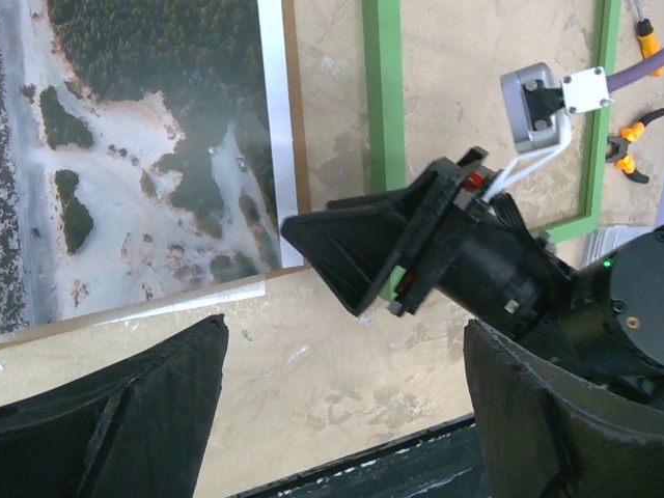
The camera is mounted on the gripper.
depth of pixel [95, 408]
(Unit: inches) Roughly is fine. Around 3 in.
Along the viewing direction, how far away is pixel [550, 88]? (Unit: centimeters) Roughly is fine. Around 21 cm.
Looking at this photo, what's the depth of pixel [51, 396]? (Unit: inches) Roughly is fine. Roughly 3 in from the viewpoint.
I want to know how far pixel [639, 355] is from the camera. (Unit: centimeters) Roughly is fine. Pixel [639, 355] sits about 16 cm away.
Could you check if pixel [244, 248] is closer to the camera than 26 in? yes
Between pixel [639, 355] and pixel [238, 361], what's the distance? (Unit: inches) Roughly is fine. It's about 10 in.
